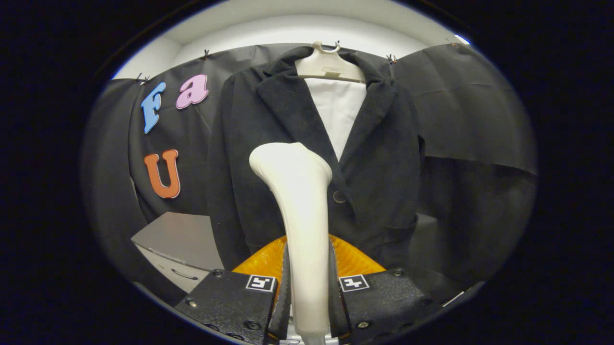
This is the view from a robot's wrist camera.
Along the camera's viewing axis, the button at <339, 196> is 22.3cm out.
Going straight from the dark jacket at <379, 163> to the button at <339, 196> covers 9.6cm.
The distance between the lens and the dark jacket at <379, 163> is 24.1cm.
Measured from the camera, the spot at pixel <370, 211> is 24.2cm away.
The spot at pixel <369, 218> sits 24.2cm from the camera.
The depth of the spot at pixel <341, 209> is 22.9cm.
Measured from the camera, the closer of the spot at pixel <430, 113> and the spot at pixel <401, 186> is the spot at pixel <401, 186>.
